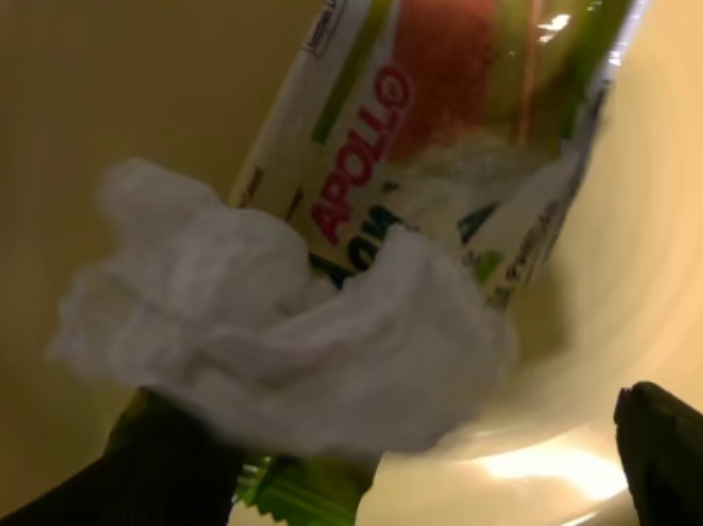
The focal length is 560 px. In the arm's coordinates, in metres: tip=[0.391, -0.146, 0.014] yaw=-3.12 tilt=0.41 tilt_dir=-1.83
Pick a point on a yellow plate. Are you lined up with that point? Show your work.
Yellow plate: at (85, 26)
Where the gripper would land: (420, 414)
Gap right in the image ≈ -0.057 m
Gap up in the image ≈ 0.065 m
Image right, in the arm's axes = (cos(yaw), sin(yaw)) = (cos(-3.12), sin(-3.12)) = (-1.000, -0.022)
Image up, in the arm's axes = (-sin(yaw), cos(yaw)) = (0.022, -1.000)
Move = gap right × image right + gap up × image up = -0.057 × (-1.000, -0.022) + 0.065 × (0.022, -1.000) = (0.058, -0.064) m
Goal = tip + move = (0.391, -0.146) + (0.058, -0.064) = (0.449, -0.210) m
Length of the move = √(0.058² + (-0.064)²) = 0.086 m
Lined up (within 0.02 m)? 0.086 ≥ 0.02, so no
